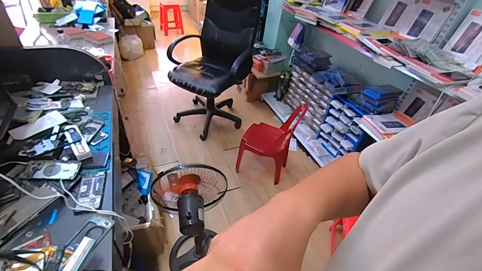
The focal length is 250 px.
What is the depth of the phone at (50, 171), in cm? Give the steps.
Opposite edges: (24, 169), (79, 171)
Real span parallel to the image plane ≈ 18.1 cm
Apparent span = sqrt((79 - 24)^2 + (171 - 169)^2) = 55 px
Distance from the camera = focal length * real span / apparent span = 250 * 18.1 / 55 = 82.3 cm
